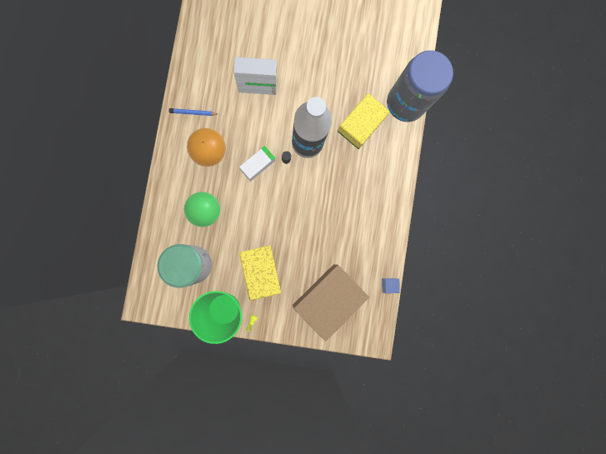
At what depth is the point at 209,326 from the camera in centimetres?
72.2

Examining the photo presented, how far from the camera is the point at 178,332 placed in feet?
4.724

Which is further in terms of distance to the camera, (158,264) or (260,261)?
(260,261)

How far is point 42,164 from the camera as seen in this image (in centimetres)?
79.6

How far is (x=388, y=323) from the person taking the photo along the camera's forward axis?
786 millimetres

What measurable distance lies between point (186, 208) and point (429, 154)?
43.93 inches

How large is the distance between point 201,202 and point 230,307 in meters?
0.211

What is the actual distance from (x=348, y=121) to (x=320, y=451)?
68.0 cm

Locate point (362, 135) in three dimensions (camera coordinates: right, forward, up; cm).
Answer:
(11.6, 77.5, 17.9)

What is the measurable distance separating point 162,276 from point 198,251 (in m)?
0.071

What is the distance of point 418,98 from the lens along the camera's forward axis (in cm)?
70.5

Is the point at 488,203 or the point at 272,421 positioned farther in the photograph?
the point at 488,203

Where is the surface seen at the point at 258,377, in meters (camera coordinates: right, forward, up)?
(-0.140, 1.248, -0.480)

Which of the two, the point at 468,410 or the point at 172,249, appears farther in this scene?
the point at 468,410

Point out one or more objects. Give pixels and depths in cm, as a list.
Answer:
- ball (202,209): 71.7 cm
- cube (390,286): 76.4 cm
- sponge (260,272): 74.3 cm
- bottle (311,127): 65.0 cm

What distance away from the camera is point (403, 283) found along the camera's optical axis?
1503 mm

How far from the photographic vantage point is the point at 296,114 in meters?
0.666

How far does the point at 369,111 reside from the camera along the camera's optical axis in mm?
779
